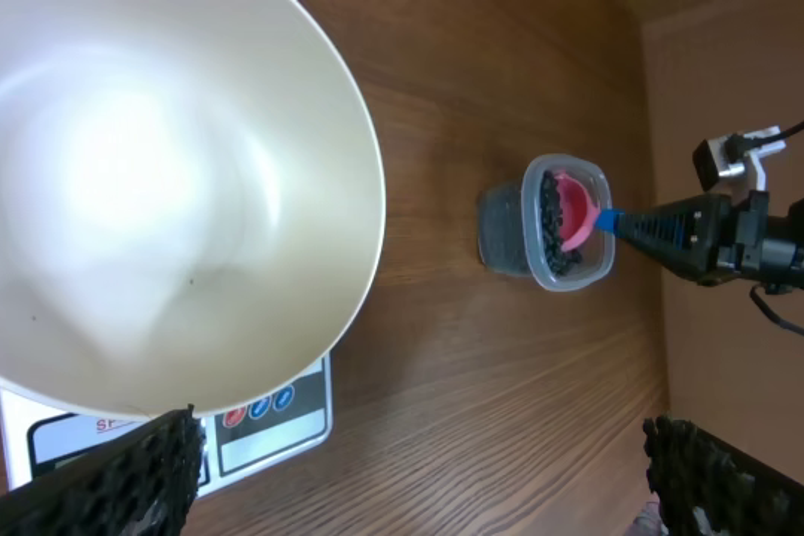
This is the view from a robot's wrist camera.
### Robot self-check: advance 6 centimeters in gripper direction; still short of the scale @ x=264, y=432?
yes

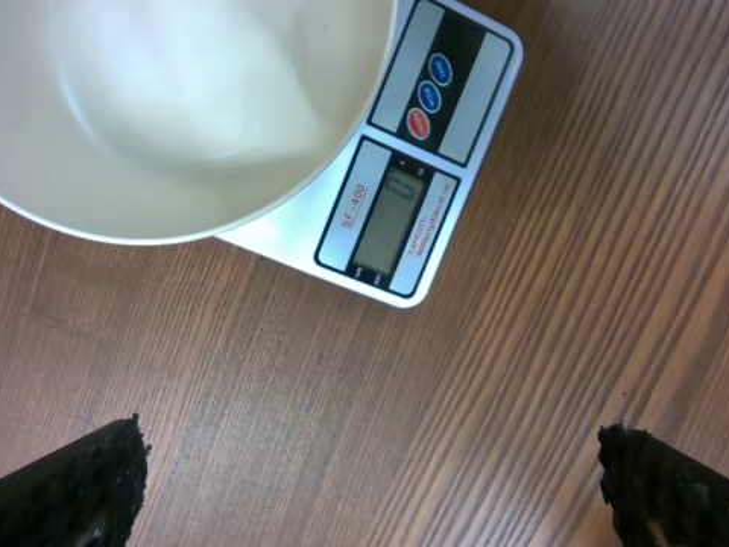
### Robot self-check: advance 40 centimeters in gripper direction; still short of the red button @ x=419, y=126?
no

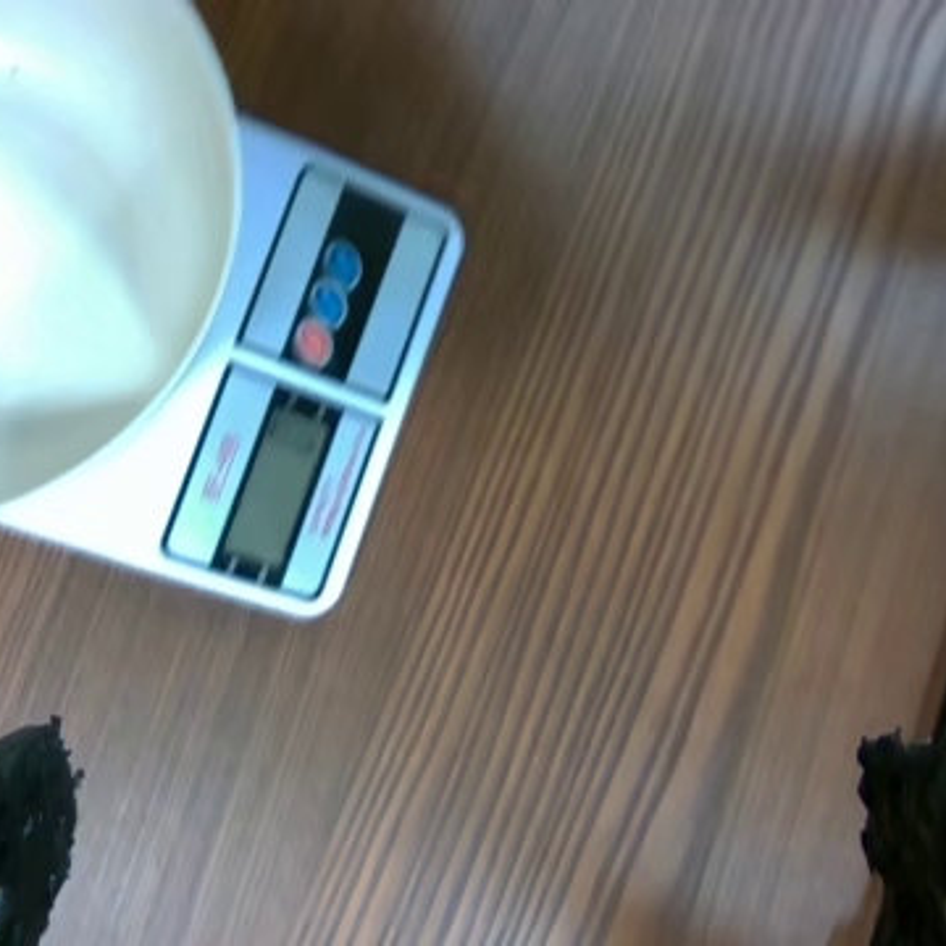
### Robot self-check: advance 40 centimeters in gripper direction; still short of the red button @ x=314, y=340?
no

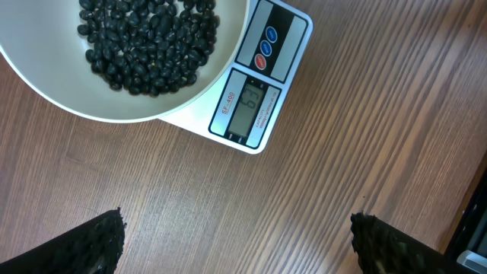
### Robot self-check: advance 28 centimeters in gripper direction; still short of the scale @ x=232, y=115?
no

